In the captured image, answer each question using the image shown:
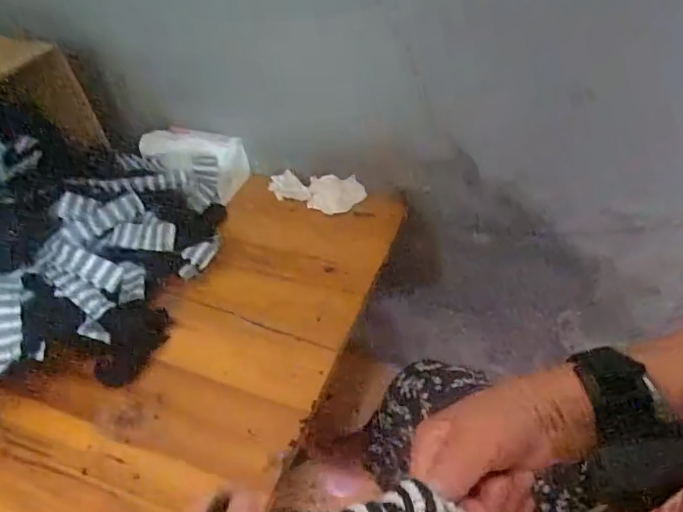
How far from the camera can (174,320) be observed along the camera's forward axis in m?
0.63

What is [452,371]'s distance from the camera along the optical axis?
0.59 m

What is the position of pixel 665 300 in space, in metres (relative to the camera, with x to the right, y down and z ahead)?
(0.436, 0.060, 0.711)

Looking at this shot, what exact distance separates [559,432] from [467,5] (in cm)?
30.0

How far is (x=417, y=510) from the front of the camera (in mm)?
274

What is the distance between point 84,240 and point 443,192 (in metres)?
0.46

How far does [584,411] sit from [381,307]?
531 millimetres

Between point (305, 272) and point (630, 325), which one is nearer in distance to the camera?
point (305, 272)

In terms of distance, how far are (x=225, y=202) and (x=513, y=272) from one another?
16.99 inches

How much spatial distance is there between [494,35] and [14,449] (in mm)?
613

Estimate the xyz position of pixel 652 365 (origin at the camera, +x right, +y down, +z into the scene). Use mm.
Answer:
(200, 71, 339)

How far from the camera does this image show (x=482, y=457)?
0.994ft

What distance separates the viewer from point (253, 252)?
70.9 cm

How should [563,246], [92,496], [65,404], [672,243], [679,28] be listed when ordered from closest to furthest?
1. [679,28]
2. [92,496]
3. [65,404]
4. [672,243]
5. [563,246]

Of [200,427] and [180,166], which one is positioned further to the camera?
[180,166]

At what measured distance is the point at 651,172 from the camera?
582mm

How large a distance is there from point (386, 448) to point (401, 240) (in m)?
0.28

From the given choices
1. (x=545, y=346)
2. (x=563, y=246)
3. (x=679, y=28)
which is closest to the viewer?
(x=679, y=28)

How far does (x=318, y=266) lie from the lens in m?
0.68

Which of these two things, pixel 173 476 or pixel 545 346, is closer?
pixel 173 476

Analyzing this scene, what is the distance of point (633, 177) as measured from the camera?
594 millimetres

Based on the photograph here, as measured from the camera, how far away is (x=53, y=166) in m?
0.69

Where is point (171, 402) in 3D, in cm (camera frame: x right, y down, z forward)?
(-18.1, 15.6, 56.2)
